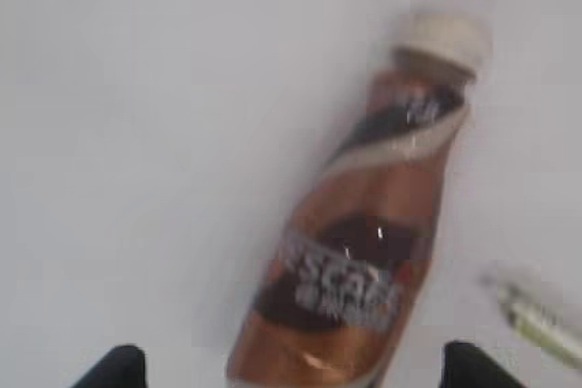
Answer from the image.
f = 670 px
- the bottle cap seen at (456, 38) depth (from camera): 23.6 centimetres
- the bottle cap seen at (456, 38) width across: 1.7 centimetres
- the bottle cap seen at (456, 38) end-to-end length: 3.3 centimetres
